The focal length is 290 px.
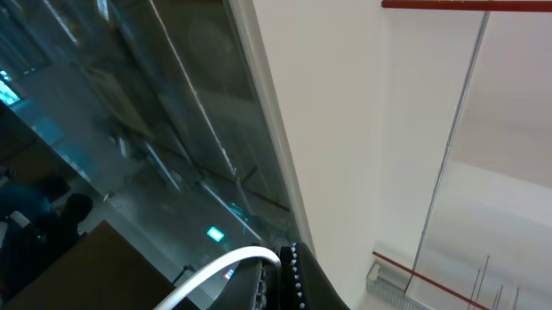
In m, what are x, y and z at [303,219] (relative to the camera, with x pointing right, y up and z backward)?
(0.125, -0.294, -1.310)

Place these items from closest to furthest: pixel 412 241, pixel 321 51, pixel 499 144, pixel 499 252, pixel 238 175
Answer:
1. pixel 321 51
2. pixel 499 144
3. pixel 499 252
4. pixel 412 241
5. pixel 238 175

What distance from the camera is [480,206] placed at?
6.160 feet

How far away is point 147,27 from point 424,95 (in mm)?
1988

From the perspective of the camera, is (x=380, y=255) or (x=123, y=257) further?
(x=380, y=255)

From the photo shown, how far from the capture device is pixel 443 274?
2660mm

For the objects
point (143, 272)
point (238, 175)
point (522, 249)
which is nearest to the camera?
point (143, 272)

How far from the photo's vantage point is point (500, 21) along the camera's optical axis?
1.131m

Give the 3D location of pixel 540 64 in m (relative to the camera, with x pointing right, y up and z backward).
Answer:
(1.078, 0.370, -1.157)

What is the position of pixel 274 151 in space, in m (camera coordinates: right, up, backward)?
(-0.007, 0.013, -1.037)

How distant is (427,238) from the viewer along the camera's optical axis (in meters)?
2.417

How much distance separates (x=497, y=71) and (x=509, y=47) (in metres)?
0.116

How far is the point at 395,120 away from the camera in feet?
5.708

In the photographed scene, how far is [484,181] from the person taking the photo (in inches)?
67.63

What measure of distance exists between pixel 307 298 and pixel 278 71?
813 millimetres

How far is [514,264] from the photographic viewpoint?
2.075 m

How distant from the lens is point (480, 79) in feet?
4.367

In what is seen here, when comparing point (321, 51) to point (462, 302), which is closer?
point (321, 51)

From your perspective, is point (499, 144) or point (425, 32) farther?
point (499, 144)

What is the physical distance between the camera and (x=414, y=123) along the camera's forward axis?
1.688 metres

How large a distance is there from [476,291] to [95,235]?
118.78 inches

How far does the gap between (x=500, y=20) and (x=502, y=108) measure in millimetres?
441

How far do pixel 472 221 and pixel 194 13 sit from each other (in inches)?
92.87
